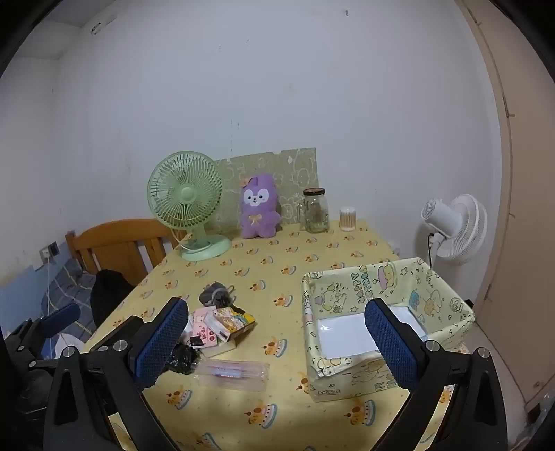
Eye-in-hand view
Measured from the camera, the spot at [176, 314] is 9 cm away.
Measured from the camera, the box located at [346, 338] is 28 cm away.
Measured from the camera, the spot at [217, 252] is 65 cm away.
